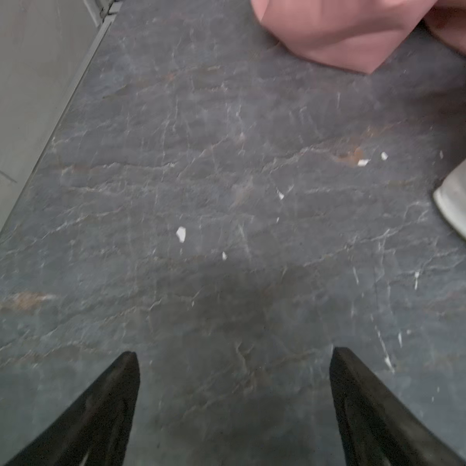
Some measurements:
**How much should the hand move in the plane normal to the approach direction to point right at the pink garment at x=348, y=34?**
Aligning the claw with the pink garment at x=348, y=34 in the tool frame takes 8.6 cm to the right and 11.6 cm up.

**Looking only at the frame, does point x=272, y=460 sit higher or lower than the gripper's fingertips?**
In the frame, point x=272, y=460 appears lower than the gripper's fingertips.

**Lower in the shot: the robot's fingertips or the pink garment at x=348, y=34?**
The robot's fingertips are lower in the shot.

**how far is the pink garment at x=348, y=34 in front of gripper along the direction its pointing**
The approach-axis offset between the TCP and the pink garment at x=348, y=34 is 16.5 cm.

